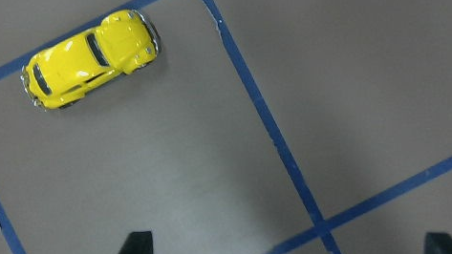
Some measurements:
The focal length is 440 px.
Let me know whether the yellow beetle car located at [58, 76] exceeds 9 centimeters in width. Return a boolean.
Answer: False
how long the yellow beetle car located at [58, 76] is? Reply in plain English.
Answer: Somewhere around 11.7 centimeters.
